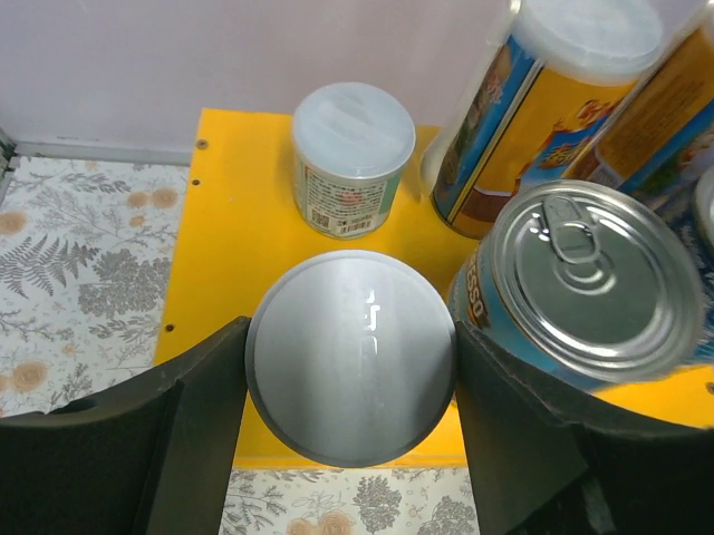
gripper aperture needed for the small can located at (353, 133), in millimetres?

about 60 millimetres

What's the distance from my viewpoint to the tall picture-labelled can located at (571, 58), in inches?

about 6.8 inches

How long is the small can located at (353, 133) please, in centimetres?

about 9.2 centimetres

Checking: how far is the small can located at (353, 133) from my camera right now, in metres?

about 0.233 metres

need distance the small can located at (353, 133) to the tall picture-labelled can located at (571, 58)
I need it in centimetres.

about 10.8 centimetres

